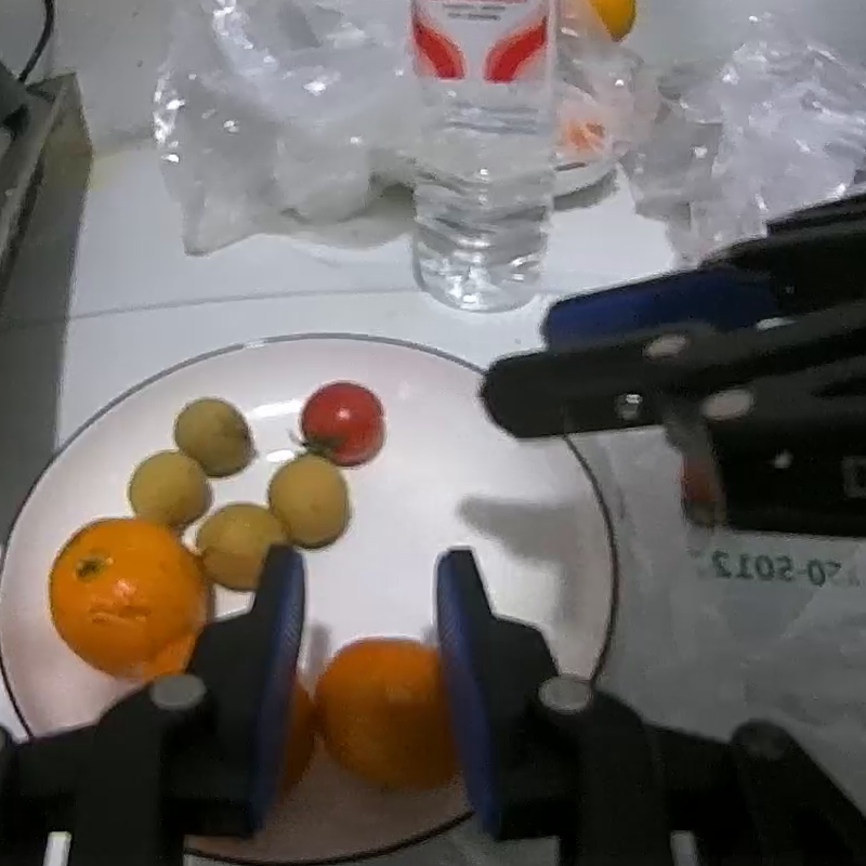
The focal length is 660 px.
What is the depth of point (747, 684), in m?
0.159
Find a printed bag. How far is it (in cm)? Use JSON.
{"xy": [856, 604], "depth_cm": 17.2}
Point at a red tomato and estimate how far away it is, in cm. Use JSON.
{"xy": [344, 422], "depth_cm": 21.5}
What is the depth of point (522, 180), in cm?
26.0
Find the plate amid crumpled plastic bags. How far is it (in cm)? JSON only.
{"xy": [581, 180], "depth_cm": 35.8}
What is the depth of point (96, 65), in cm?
47.6
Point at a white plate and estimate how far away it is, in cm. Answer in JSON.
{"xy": [486, 499], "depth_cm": 20.9}
